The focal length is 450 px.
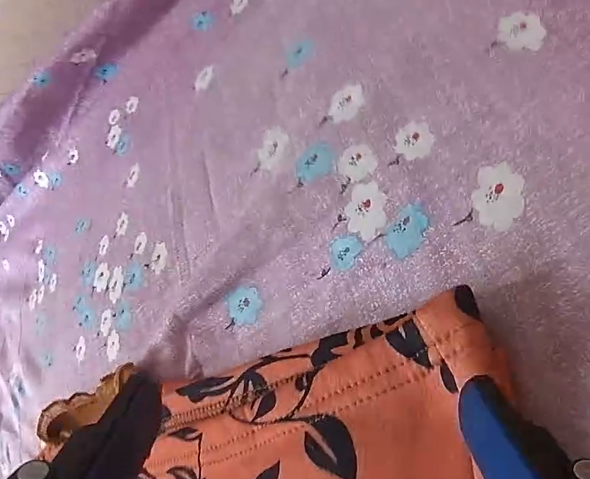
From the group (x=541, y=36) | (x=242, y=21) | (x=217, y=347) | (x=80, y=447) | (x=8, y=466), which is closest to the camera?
(x=80, y=447)

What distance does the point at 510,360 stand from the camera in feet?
0.436

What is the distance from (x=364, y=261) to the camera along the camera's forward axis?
188 millimetres

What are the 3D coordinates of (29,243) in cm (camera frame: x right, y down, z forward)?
(-33.1, 0.3, 49.2)

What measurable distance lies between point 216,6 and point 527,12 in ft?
0.923

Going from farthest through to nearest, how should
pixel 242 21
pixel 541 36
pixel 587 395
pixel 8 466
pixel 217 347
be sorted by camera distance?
pixel 8 466, pixel 242 21, pixel 217 347, pixel 541 36, pixel 587 395

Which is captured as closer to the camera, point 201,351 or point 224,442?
point 224,442

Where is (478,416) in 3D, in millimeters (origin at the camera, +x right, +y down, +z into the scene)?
(43, 42, 94)

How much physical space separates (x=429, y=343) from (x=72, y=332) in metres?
0.327

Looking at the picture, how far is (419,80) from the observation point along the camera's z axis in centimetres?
19.8

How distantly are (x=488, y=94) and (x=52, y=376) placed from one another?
1.311 feet

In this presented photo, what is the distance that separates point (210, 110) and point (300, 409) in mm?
227

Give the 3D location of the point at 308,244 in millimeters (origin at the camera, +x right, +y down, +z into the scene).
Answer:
(6, 3, 210)

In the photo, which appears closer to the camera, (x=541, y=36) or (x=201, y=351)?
(x=541, y=36)

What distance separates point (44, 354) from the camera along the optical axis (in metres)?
0.381

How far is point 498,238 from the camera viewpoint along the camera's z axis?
150 millimetres

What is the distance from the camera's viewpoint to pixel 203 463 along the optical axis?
185 mm

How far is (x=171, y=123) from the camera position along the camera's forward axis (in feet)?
1.126

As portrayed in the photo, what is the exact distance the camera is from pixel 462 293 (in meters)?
0.131

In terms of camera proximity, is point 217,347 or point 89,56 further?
point 89,56

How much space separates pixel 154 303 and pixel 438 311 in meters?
0.203

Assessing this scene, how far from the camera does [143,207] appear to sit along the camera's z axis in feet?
1.080

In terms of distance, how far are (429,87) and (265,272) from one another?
0.390ft
